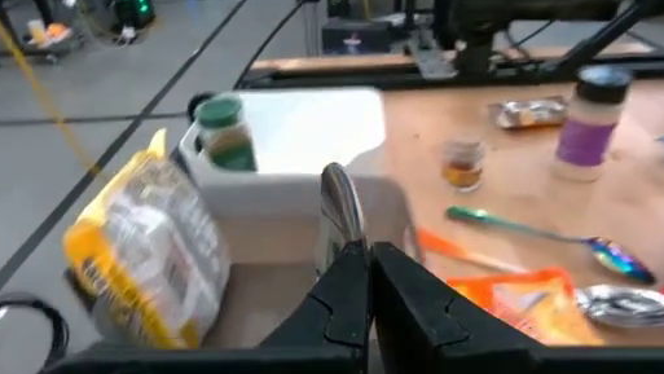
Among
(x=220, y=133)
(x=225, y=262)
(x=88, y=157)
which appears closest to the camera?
(x=225, y=262)

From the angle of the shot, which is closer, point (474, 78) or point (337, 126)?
point (337, 126)

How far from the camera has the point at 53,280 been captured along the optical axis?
150.6 cm

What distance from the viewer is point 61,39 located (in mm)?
3590

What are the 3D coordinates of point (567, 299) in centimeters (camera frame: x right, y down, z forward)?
(16.1, 7.7, 28.8)

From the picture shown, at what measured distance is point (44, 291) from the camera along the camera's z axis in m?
1.46

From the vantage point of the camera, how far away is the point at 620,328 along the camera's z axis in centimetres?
30.3

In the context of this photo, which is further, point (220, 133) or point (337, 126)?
point (337, 126)

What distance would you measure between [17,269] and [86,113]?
1.47 m

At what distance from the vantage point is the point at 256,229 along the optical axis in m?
0.41

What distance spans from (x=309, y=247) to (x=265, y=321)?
8.3cm

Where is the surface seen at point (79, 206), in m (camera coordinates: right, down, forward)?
(-1.148, 0.088, 1.880)

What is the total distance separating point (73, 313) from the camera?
4.525 feet

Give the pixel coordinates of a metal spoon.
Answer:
(339, 205)

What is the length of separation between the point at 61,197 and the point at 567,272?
7.139 ft

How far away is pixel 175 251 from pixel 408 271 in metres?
0.22

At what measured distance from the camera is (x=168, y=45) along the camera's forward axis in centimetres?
384.4

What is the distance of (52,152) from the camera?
231.9 cm
